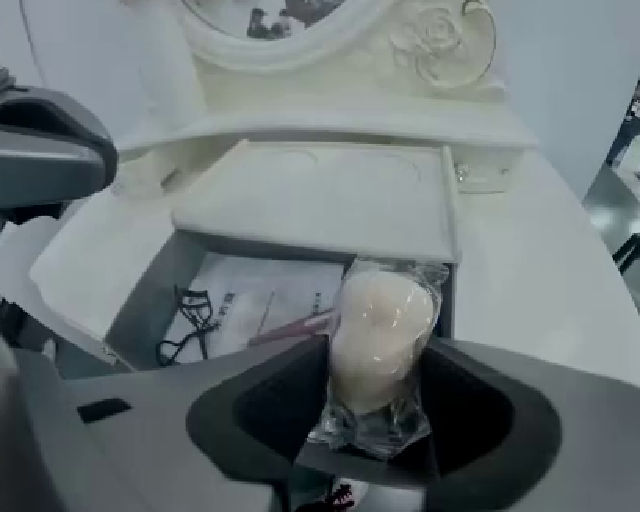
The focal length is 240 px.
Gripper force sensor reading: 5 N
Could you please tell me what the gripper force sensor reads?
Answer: The gripper force sensor reads 5 N.
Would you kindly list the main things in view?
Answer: In view are a plastic-wrapped pale object, a black eyelash curler, a pinkish stick, a printed sheet, an open drawer, a mirror and the gripper.
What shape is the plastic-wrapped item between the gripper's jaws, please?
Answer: Rounded, with a narrower middle
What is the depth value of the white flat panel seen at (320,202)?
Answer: 0.187 meters.
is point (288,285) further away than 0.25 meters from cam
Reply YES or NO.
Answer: NO.
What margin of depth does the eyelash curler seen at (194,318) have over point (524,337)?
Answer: 0.064 meters.
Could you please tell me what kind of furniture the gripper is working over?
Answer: It is working over a white dressing table with carved decoration.
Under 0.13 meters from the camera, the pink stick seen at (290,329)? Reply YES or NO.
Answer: NO.
